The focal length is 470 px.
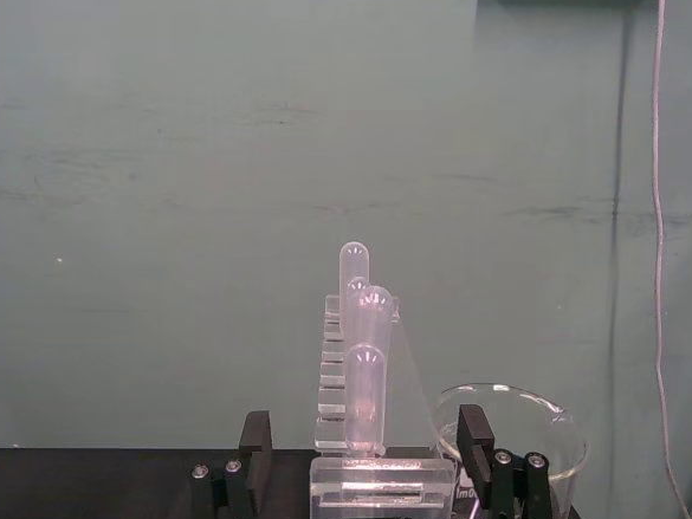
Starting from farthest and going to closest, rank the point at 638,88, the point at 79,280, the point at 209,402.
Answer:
the point at 209,402, the point at 79,280, the point at 638,88

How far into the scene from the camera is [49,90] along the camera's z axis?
2.149ft

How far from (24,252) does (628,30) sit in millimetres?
967

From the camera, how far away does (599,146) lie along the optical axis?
705 millimetres

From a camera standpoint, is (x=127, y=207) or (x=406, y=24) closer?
(x=406, y=24)

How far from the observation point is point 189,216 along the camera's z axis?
0.721m

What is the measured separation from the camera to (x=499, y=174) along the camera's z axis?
0.711m

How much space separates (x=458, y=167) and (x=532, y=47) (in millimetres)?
194

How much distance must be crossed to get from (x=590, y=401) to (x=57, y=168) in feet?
3.274

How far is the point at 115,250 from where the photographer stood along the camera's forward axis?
73.3 cm

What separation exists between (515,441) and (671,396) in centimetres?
75.5

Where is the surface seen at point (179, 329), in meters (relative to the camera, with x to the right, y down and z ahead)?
(-0.281, 0.118, 0.783)

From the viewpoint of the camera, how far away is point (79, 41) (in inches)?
25.05

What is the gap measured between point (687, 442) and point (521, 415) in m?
0.857

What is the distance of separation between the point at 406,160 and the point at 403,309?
24.8 centimetres

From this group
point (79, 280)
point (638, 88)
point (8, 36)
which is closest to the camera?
point (8, 36)

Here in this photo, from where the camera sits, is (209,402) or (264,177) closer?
(264,177)

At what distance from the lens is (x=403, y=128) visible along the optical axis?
686 millimetres

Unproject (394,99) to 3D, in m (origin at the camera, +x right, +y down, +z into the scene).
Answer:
(0.070, -0.231, 0.673)

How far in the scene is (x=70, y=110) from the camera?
0.664 metres

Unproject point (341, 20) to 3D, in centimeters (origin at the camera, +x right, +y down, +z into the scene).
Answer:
(-0.6, -32.9, 63.9)

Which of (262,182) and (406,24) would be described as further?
(262,182)

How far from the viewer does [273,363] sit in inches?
32.12
